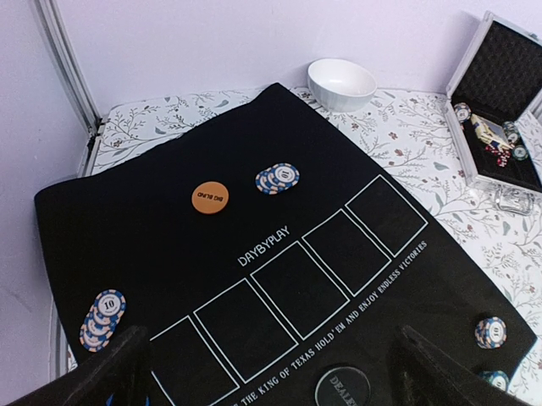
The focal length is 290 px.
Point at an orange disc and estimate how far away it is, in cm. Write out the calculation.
Position in the image: (209, 196)
Opposite edges: (191, 197), (228, 197)
Span in pixels = 228 - 191 = 37 px
True span: about 4.8 cm
Depth = focal length * true span / span in pixels = 290 * 4.8 / 37 = 37.6 cm
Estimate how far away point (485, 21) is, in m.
0.34
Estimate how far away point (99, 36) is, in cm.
35.9
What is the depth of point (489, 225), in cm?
37.1
